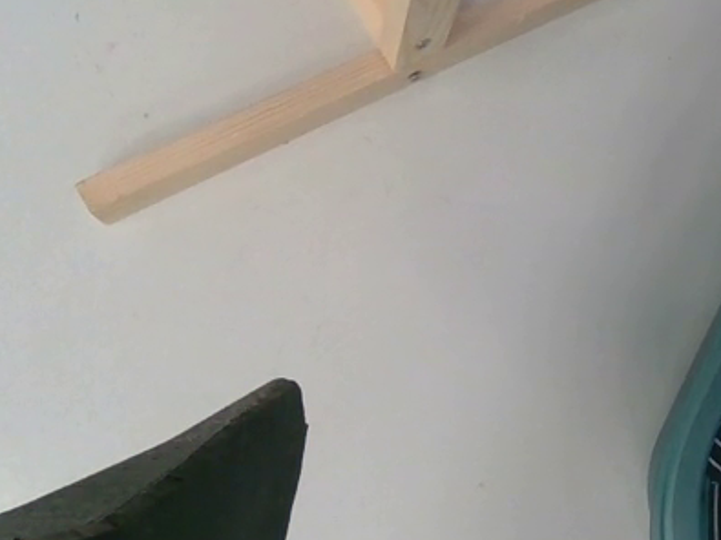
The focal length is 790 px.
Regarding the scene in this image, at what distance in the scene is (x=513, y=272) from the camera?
0.34m

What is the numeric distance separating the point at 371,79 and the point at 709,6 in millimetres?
173

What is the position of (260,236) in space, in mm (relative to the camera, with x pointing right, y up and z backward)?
(-38, 13, -333)

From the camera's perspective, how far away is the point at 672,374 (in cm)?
33.3

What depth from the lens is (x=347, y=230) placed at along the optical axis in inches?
13.19

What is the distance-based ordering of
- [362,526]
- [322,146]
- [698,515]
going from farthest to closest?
[322,146]
[362,526]
[698,515]

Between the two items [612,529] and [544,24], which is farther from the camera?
[544,24]

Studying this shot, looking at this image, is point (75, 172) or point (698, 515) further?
point (75, 172)

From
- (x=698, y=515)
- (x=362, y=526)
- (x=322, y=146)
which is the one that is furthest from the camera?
(x=322, y=146)

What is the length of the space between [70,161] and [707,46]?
0.28 m

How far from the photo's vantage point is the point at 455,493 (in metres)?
0.32

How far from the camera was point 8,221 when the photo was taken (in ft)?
1.08

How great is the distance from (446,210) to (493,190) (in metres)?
0.02

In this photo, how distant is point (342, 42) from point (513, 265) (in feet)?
0.39

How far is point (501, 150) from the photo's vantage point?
0.34 m

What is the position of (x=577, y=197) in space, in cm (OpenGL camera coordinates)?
(9.7, 3.3, -34.3)

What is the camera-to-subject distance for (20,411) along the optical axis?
0.32 m

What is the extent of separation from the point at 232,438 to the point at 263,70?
251 millimetres

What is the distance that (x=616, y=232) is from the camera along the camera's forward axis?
0.34m

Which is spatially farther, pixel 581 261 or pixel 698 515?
pixel 581 261

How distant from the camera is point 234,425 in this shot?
120 millimetres

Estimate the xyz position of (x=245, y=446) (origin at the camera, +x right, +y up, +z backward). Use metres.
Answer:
(-0.016, -0.026, -0.122)

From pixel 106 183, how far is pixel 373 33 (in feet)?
0.40
